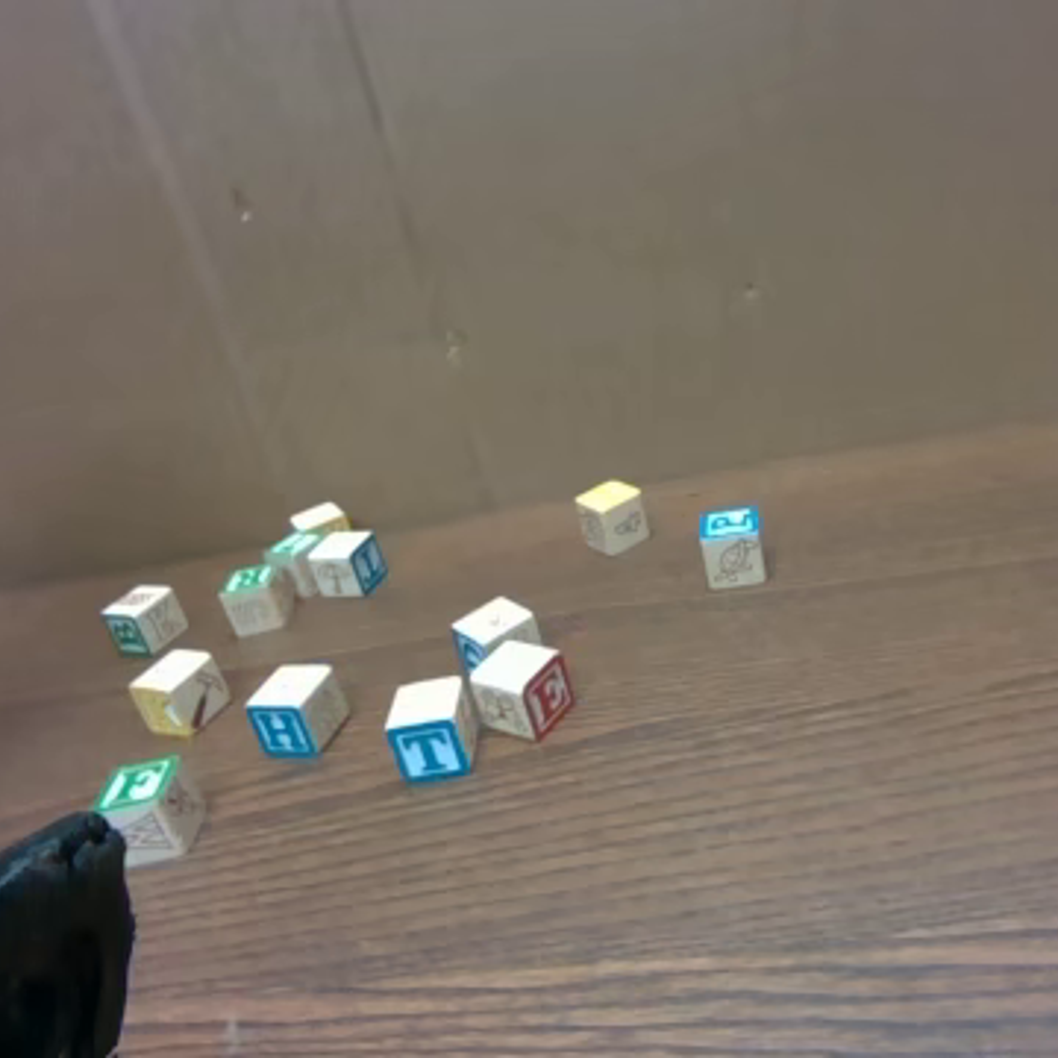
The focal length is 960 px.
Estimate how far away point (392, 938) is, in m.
0.333
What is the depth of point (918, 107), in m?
0.528
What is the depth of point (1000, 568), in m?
0.461
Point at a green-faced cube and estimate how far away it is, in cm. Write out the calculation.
Location: (148, 803)
Edges: (127, 767), (178, 856)
Size in pixels = sqrt((178 - 127)**2 + (856 - 767)**2) = 103 px
Real size ~ 4.4 cm
Distance = focal length * real size / size in pixels = 960 * 4.4 / 103 = 41.0 cm
